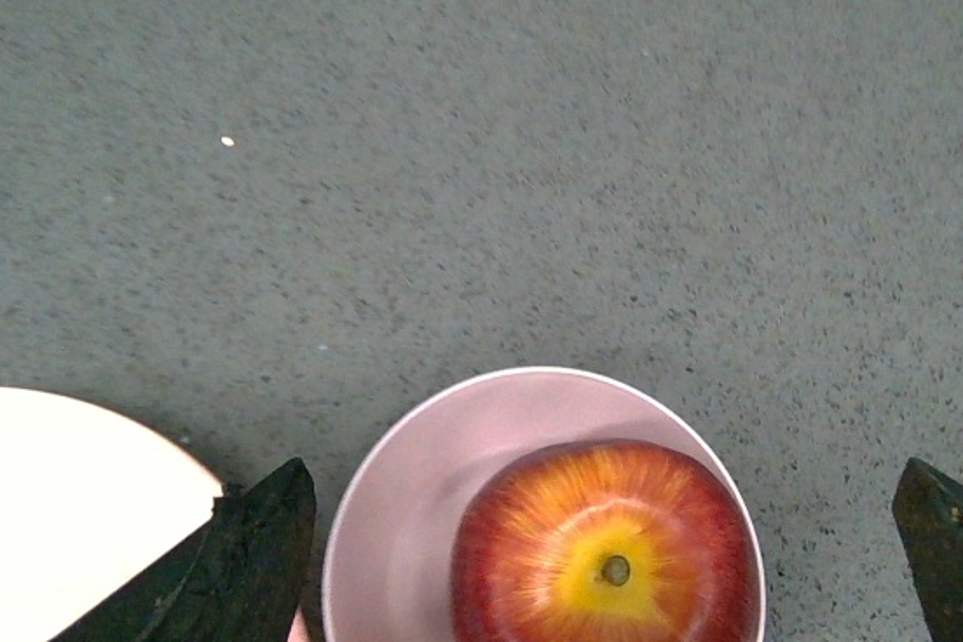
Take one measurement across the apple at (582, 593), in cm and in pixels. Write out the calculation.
Actual span ≈ 8.3 cm
Edge pixels: (452, 610), (753, 572)
Span in pixels = √((753 − 452)² + (610 − 572)²) = 303 px
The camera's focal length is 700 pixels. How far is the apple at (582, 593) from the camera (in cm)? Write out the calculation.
Depth = focal length × actual span / span in pixels = 700 × 8.3 / 303 = 19.2 cm
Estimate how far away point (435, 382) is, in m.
0.283
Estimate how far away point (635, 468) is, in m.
0.193
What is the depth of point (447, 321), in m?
0.300
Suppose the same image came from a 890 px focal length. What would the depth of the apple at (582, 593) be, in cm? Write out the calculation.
Depth = focal length × actual span / span in pixels = 890 × 8.3 / 303 = 24.4 cm
